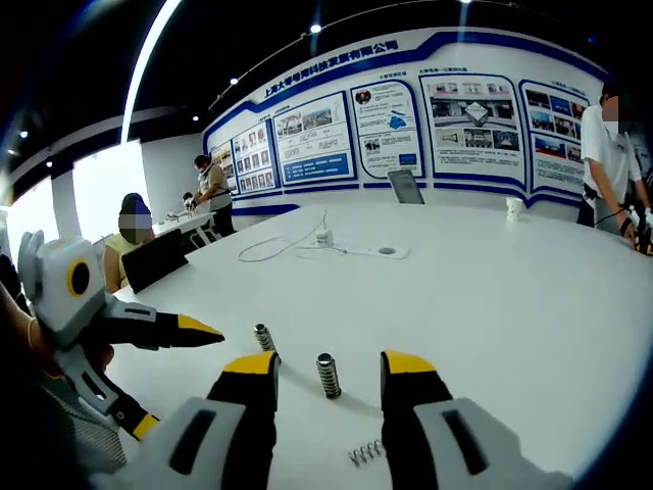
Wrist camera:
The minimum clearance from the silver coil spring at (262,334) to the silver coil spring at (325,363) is 2.8 inches.
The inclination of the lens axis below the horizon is 19°.
